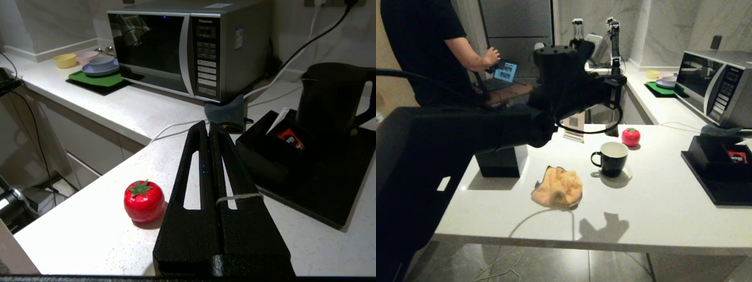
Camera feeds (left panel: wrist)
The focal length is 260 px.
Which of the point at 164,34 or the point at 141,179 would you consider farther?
the point at 164,34

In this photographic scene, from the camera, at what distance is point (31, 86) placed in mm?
1177

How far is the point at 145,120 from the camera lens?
0.798 meters

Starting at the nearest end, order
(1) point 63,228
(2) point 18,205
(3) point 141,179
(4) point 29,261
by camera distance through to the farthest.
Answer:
(4) point 29,261
(1) point 63,228
(3) point 141,179
(2) point 18,205

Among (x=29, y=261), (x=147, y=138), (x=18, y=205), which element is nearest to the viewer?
(x=29, y=261)

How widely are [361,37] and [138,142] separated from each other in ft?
2.478

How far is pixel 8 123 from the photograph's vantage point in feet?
4.828

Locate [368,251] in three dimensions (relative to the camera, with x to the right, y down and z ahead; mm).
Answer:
(295, 180, 408)

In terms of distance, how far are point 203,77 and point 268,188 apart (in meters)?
0.404

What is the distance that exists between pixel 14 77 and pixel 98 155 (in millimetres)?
614

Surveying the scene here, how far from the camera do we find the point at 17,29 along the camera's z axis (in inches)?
55.33

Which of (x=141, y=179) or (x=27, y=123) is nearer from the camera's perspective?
(x=141, y=179)

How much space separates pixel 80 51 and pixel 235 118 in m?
1.285

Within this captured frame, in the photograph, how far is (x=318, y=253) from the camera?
410 mm

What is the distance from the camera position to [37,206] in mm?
1300

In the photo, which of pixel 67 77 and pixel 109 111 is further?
pixel 67 77

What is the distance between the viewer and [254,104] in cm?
83.5

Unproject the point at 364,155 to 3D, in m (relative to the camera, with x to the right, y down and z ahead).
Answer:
(0.405, 0.033, 0.576)

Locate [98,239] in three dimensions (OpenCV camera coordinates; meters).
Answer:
(-0.161, 0.179, 0.453)

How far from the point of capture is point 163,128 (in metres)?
0.722

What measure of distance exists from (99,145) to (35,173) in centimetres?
95.9

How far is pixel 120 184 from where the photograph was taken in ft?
1.862

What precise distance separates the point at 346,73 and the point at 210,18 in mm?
353
